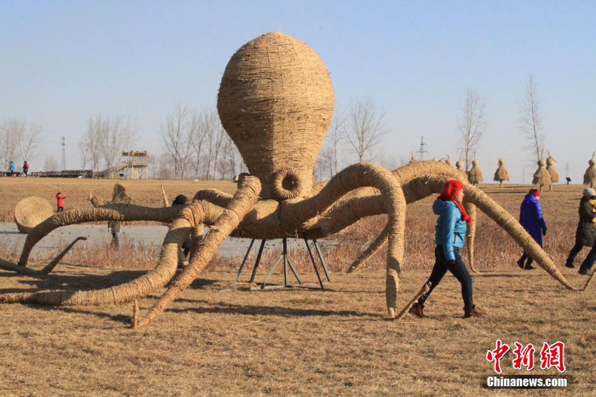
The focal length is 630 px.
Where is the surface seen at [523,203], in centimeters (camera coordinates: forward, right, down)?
(1334, 476, 10)

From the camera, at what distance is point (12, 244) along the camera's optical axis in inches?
755

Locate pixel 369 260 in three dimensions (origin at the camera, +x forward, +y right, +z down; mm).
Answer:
(14414, 1640, 1421)

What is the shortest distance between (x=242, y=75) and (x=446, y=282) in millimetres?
4693

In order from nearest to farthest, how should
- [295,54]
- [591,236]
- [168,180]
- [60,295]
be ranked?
[60,295] → [295,54] → [591,236] → [168,180]

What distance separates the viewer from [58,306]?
784 centimetres

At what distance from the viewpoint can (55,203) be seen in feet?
119

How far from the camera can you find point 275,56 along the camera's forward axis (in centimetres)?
945

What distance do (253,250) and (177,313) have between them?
35.6 feet

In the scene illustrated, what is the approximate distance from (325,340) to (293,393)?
1590 millimetres

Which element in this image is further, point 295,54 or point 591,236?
point 591,236

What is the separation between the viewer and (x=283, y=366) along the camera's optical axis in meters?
5.54

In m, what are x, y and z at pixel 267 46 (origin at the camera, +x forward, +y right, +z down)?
(9.56, -0.46, -2.31)

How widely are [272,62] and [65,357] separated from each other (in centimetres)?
529

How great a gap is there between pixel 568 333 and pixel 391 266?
1895 mm

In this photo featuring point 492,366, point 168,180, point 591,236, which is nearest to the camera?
point 492,366

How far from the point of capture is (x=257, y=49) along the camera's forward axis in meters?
9.56

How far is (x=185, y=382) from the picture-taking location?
5113 mm

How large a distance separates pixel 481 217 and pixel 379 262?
8.54 metres

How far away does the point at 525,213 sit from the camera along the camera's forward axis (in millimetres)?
13031

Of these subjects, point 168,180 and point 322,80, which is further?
point 168,180

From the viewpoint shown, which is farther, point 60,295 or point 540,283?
point 540,283

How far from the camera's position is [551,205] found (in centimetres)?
3319
